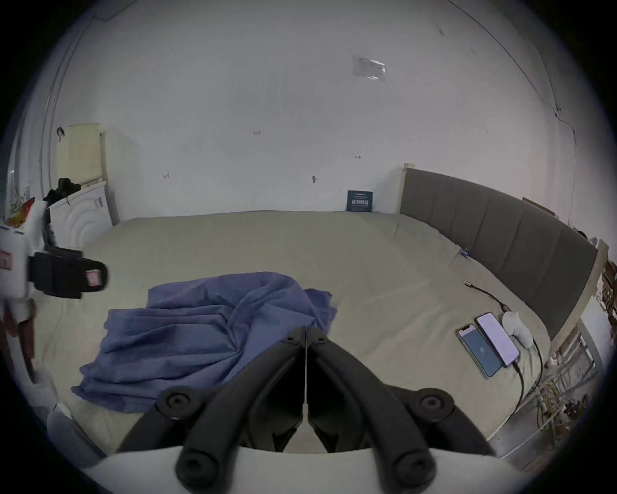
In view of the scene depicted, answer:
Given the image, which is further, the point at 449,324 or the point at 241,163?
the point at 241,163

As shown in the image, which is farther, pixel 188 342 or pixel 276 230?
pixel 276 230

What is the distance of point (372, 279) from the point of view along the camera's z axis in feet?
1.530

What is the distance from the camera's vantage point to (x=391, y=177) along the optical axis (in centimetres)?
109.2

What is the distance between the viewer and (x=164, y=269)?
0.453 meters

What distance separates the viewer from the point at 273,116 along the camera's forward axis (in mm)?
864

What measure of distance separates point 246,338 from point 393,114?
1356 millimetres

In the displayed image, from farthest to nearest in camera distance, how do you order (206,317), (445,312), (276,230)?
(276,230) > (445,312) > (206,317)

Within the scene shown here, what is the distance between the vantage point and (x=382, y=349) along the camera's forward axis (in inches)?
11.29

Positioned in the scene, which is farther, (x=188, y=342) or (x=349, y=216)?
(x=349, y=216)

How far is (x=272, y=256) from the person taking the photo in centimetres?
56.2

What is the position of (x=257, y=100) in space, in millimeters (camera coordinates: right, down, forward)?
(-294, -846, 805)

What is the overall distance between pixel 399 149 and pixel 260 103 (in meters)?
0.917

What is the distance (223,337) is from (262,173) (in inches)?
37.86

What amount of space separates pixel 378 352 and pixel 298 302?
6.95 inches

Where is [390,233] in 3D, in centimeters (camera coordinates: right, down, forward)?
(36.3, -6.3, 75.3)

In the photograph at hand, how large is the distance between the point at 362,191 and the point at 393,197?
0.791ft

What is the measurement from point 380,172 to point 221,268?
3.549ft

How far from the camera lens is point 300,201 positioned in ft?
3.661

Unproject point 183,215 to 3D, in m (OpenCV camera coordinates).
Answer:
(-0.859, -0.220, 1.052)

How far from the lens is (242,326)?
0.290 meters

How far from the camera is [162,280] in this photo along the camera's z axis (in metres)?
0.403

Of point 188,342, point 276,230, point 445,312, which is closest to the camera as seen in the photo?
point 188,342
